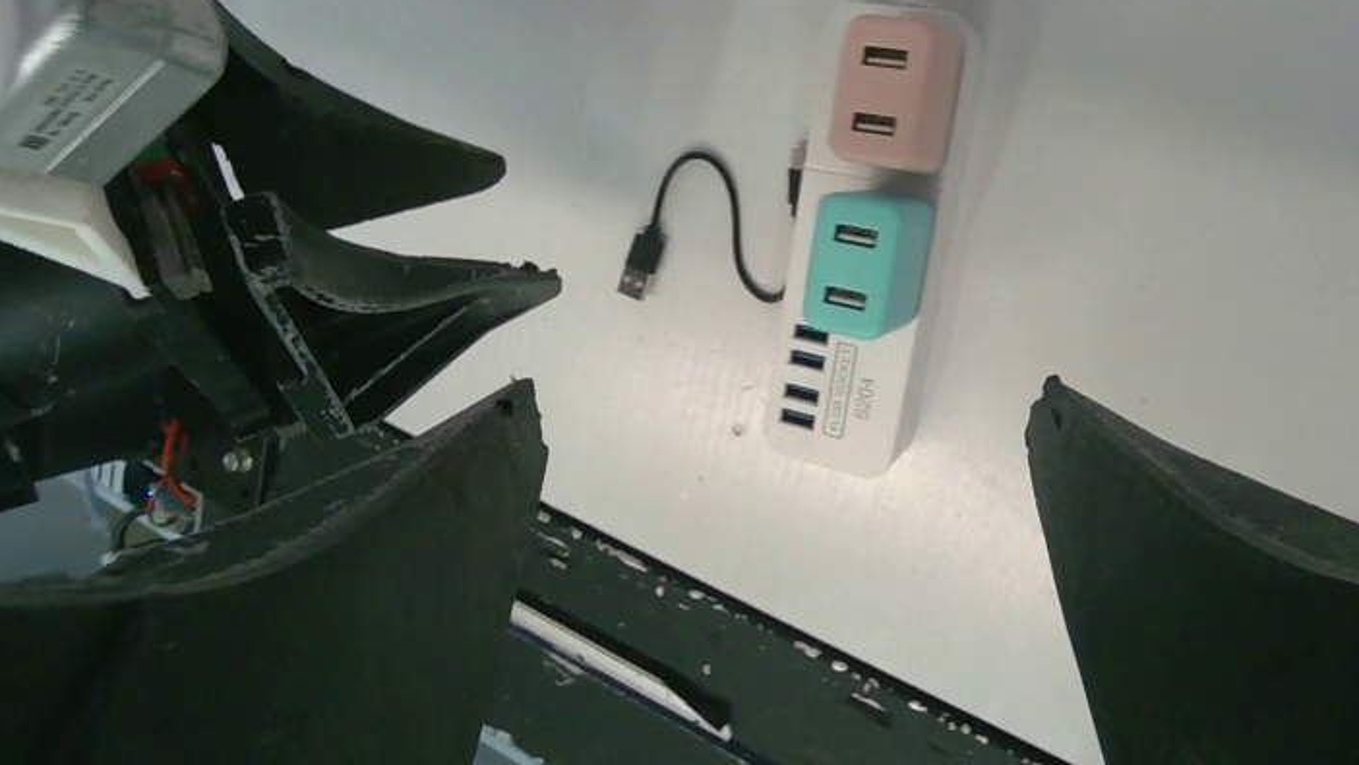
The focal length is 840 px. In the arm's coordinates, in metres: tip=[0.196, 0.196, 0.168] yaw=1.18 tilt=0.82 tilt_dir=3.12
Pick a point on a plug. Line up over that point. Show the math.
Plug: pixel (905, 49)
Spot straight below the gripper: (922, 306)
Gap right in the image ≈ -0.002 m
Gap up in the image ≈ 0.073 m
Image right, in the arm's axes = (cos(yaw), sin(yaw)) = (cos(1.18), sin(1.18)) = (0.381, 0.925)
Image up, in the arm's axes = (-sin(yaw), cos(yaw)) = (-0.925, 0.381)
Move = gap right · image right + gap up · image up = -0.002 · (0.381, 0.925) + 0.073 · (-0.925, 0.381) = (-0.068, 0.026) m
New position = tip + move = (0.196, 0.196) + (-0.068, 0.026) = (0.128, 0.222) m
Length of the move = √((-0.068)² + 0.026²) = 0.073 m
Lined up before the move (within 0.02 m)? 0.073 ≥ 0.02, so no
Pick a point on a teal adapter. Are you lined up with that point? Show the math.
Teal adapter: pixel (870, 250)
Spot straight below the gripper: (922, 306)
Gap right in the image ≈ -0.010 m
Gap up in the image ≈ 0.019 m
Image right, in the arm's axes = (cos(yaw), sin(yaw)) = (cos(1.18), sin(1.18)) = (0.381, 0.925)
Image up, in the arm's axes = (-sin(yaw), cos(yaw)) = (-0.925, 0.381)
Move = gap right · image right + gap up · image up = -0.010 · (0.381, 0.925) + 0.019 · (-0.925, 0.381) = (-0.021, -0.002) m
New position = tip + move = (0.196, 0.196) + (-0.021, -0.002) = (0.175, 0.194) m
Length of the move = √((-0.021)² + (-0.002)²) = 0.021 m
Lined up (within 0.02 m)? 0.021 ≥ 0.02, so no
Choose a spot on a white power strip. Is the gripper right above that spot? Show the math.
White power strip: pixel (852, 440)
Spot straight below the gripper: (922, 306)
Gap right in the image ≈ -0.028 m
Gap up in the image ≈ -0.051 m
Image right, in the arm's axes = (cos(yaw), sin(yaw)) = (cos(1.18), sin(1.18)) = (0.381, 0.925)
Image up, in the arm's axes = (-sin(yaw), cos(yaw)) = (-0.925, 0.381)
Move = gap right · image right + gap up · image up = -0.028 · (0.381, 0.925) + (-0.051) · (-0.925, 0.381) = (0.037, -0.045) m
New position = tip + move = (0.196, 0.196) + (0.037, -0.045) = (0.233, 0.151) m
Length of the move = √(0.037² + (-0.045)²) = 0.058 m
Lined up (within 0.02 m)? 0.058 ≥ 0.02, so no
